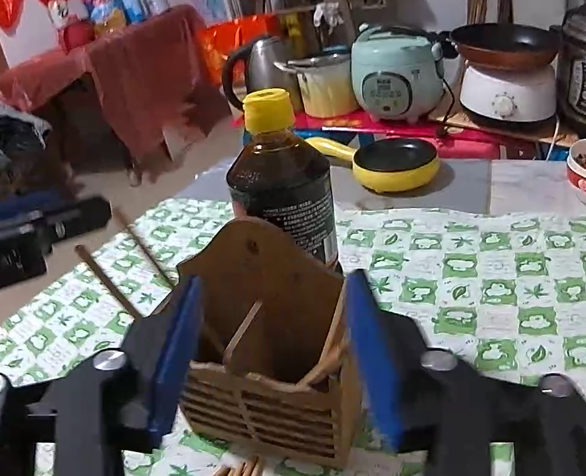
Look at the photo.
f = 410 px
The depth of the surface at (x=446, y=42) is 0.783 m.
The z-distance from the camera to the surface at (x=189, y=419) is 0.327 m.
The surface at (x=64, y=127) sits 2.018 m from the camera.
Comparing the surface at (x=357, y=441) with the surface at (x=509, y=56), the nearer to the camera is the surface at (x=357, y=441).
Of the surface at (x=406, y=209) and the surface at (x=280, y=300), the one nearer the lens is the surface at (x=280, y=300).
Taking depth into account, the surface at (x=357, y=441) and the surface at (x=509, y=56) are 0.695 m apart.
